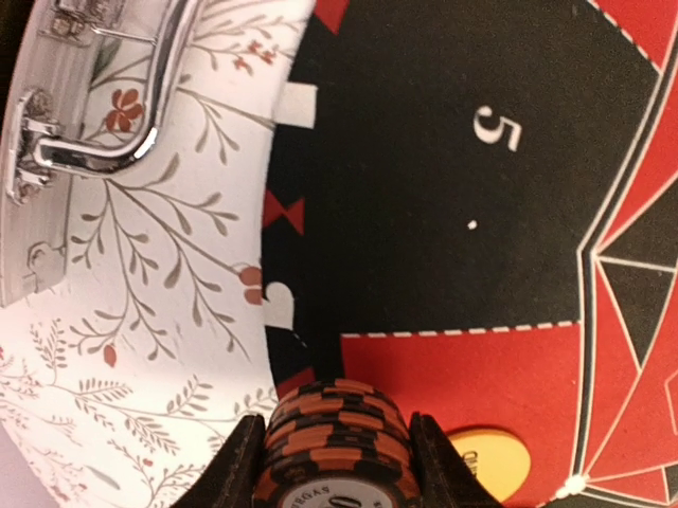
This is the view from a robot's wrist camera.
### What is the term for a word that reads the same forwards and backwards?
Such a word is called a palindrome.

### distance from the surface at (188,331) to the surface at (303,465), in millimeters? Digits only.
69

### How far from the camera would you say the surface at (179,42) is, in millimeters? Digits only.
90

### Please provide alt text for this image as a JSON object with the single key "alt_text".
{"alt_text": "A gripper holds round orange and black pieces above a red and black patterned surface beside a floral cloth."}

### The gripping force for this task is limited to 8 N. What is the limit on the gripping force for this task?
8 N

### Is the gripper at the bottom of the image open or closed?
The gripper is open, with its fingers apart on either side of the object between them.

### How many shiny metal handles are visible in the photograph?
One shiny metal handle is visible.

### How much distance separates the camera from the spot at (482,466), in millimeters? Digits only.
110

